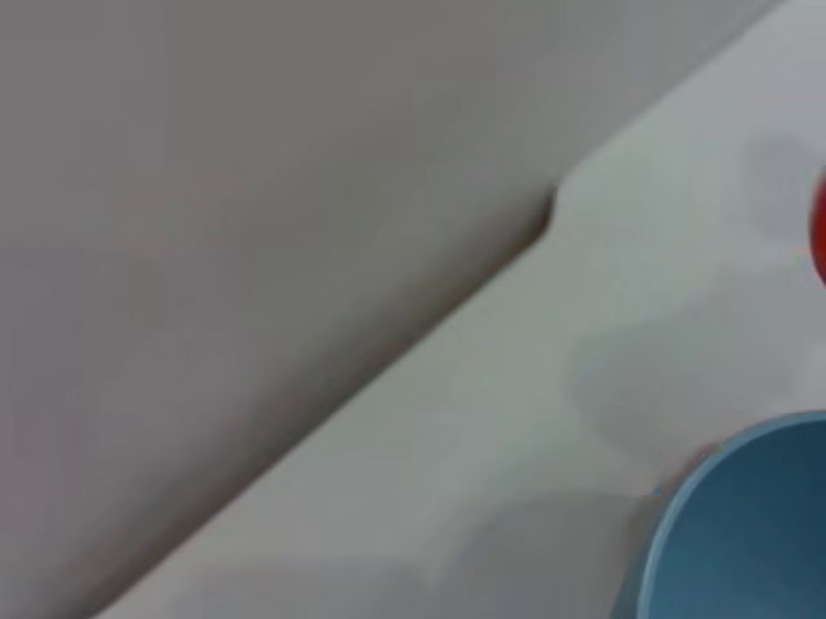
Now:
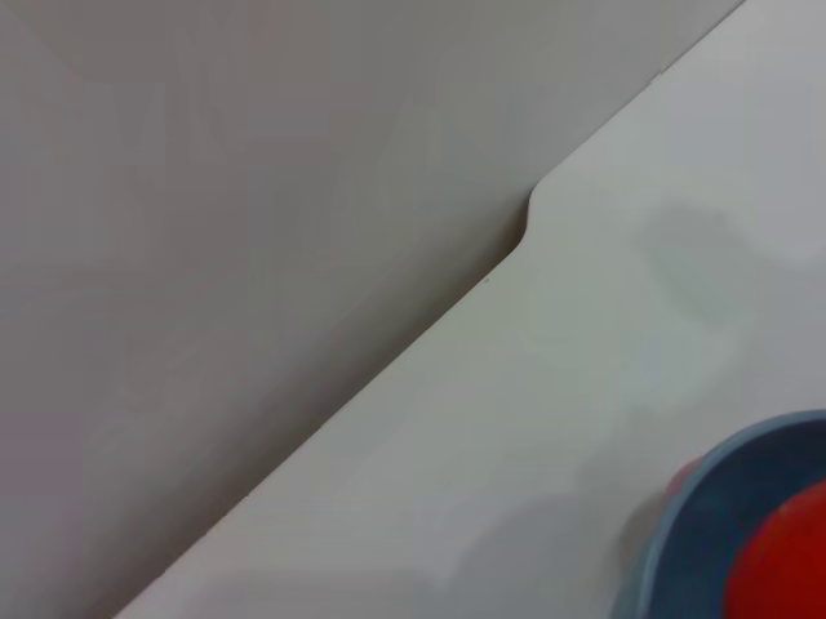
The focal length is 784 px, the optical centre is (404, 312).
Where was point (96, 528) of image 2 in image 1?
[135, 490]
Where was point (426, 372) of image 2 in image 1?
[452, 354]
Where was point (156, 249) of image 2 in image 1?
[208, 223]
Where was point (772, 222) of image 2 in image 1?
[791, 220]
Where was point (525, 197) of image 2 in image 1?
[548, 195]
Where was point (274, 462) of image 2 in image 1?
[301, 436]
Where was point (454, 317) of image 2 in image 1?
[480, 303]
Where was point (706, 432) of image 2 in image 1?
[723, 420]
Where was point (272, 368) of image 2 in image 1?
[305, 344]
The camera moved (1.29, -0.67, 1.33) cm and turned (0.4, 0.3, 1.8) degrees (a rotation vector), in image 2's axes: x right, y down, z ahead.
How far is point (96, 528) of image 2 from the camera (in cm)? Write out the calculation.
In image 1: (135, 490)
Lens distortion: small
Corrected for the turn = (135, 490) rotated by (-0.4, -0.3, -1.8) degrees = (136, 505)
Shift in x = 136 − 96 = 40 px
Pixels from centre = 136 − 404 = -268 px
Depth = (focal length × move right − pixels from centre × move ahead) / shift = (784 × 1.29 − (-268) × 1.33) / 40 = (1011.36 − (-356.44)) / 40 = 1367.8 / 40 = 34.2 cm
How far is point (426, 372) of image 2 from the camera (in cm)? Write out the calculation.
In image 1: (452, 354)
Lens distortion: small
Corrected for the turn = (452, 354) rotated by (-0.4, -0.3, -1.8) degrees = (449, 358)
Shift in x = 449 − 426 = 23 px
Pixels from centre = 449 − 404 = 45 px
Depth = (focal length × move right − pixels from centre × move ahead) / shift = (784 × 1.29 − 45 × 1.33) / 23 = (1011.36 − 59.85) / 23 = 951.51 / 23 = 41.4 cm
